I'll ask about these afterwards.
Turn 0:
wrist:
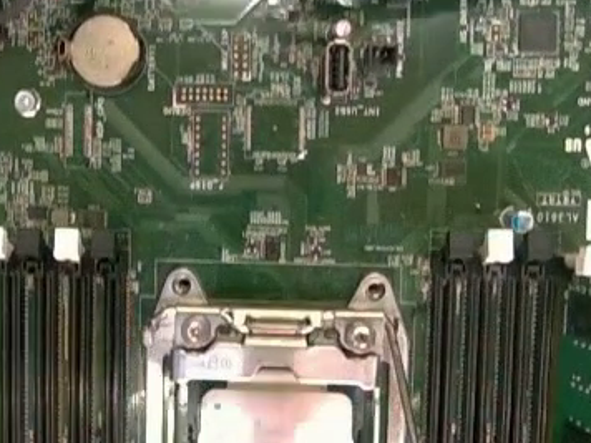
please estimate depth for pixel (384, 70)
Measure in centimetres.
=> 19.0
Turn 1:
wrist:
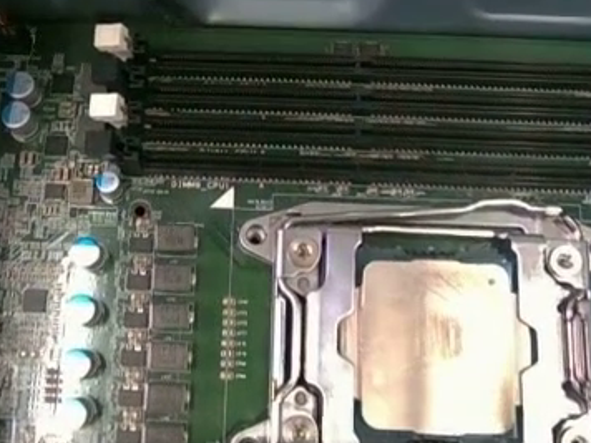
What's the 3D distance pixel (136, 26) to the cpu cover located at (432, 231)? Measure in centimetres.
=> 10.2
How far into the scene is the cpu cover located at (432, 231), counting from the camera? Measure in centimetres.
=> 18.0
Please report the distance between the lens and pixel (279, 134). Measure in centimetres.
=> 18.5
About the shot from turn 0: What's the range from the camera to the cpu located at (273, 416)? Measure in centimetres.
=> 18.4
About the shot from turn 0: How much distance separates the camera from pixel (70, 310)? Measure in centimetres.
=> 18.7
